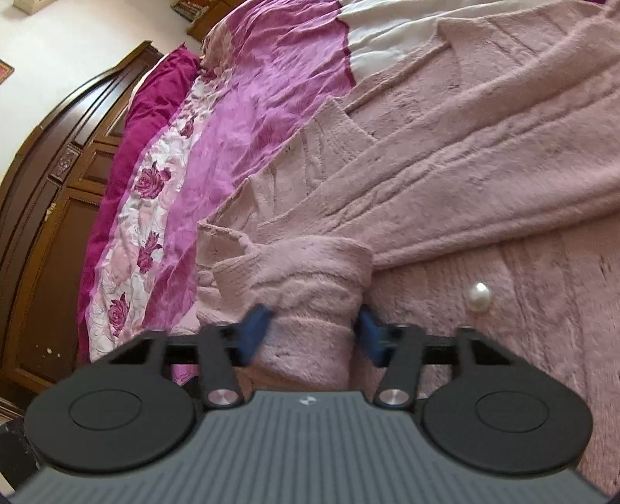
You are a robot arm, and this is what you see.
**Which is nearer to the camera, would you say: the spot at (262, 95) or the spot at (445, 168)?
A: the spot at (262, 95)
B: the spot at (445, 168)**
B

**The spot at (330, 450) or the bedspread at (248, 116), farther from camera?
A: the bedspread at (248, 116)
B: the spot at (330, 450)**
A

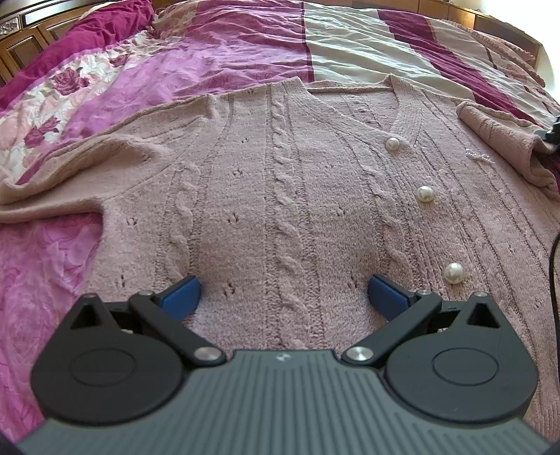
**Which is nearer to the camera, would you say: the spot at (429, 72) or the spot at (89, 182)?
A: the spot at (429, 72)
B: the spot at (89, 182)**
B

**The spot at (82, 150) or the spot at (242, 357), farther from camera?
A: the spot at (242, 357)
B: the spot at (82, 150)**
B

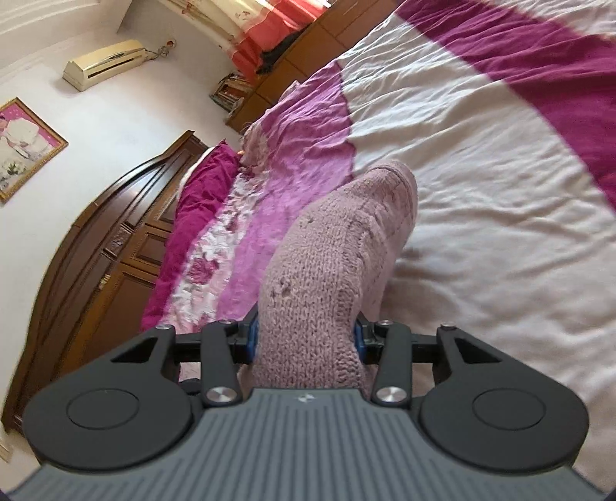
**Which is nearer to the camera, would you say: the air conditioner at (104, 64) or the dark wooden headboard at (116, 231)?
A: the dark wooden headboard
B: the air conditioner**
A

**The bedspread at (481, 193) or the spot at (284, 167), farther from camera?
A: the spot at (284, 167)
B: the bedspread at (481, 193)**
A

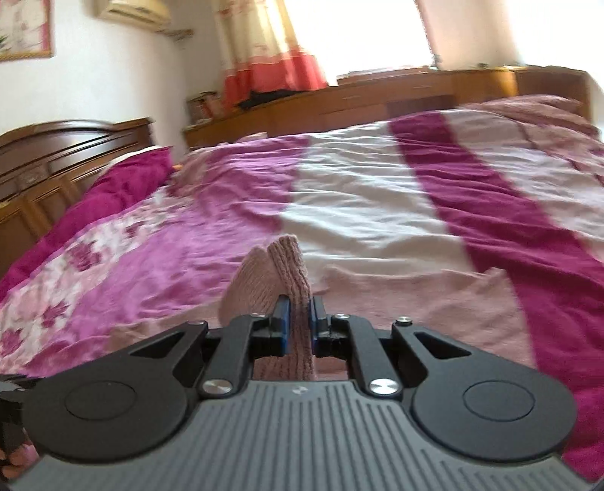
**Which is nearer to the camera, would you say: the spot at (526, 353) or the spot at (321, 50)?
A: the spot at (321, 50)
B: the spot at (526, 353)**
B

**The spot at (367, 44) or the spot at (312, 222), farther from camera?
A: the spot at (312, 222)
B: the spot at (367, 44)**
B

